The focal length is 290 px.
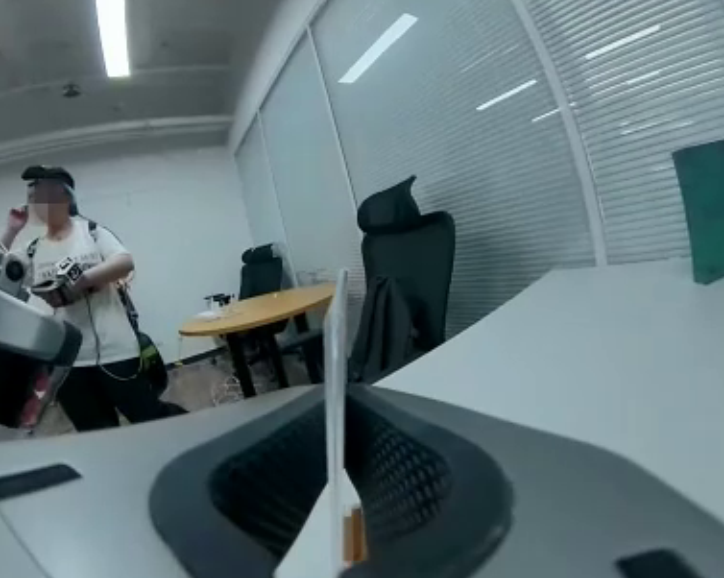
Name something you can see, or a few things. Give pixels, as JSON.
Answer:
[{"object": "card", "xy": [338, 337]}]

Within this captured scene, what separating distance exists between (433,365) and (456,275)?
756 mm

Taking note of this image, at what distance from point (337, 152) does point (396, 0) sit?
0.859 meters

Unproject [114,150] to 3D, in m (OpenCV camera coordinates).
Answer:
(-3.047, -1.604, 2.600)

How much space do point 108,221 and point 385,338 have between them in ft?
11.846

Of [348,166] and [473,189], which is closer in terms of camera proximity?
[473,189]

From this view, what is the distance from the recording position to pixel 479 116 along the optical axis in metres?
0.857

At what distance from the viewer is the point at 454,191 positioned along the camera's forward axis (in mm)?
1051

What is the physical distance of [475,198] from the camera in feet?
3.248

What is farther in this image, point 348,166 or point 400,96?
point 348,166

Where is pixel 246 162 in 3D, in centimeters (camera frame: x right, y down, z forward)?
(-130.2, -140.9, 291.4)

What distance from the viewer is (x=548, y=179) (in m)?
0.758

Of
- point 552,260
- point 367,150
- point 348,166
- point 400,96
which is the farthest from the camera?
point 348,166

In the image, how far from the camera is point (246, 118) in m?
2.532

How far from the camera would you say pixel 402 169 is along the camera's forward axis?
4.009 ft

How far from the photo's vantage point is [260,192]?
9.100 ft

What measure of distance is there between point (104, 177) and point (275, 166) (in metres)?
2.362

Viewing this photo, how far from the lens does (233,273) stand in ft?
11.272
